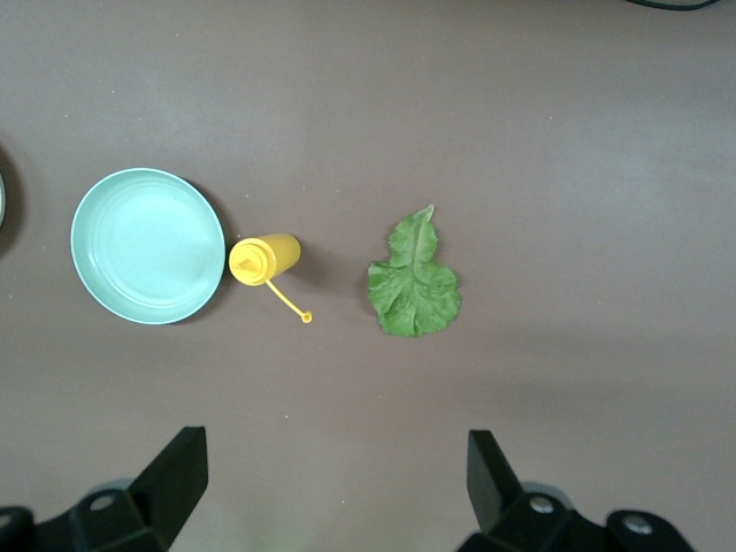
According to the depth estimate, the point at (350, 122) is 55.2 centimeters from the camera.
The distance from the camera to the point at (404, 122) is 55.0 centimeters.
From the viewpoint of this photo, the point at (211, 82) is 54.9 centimeters away.
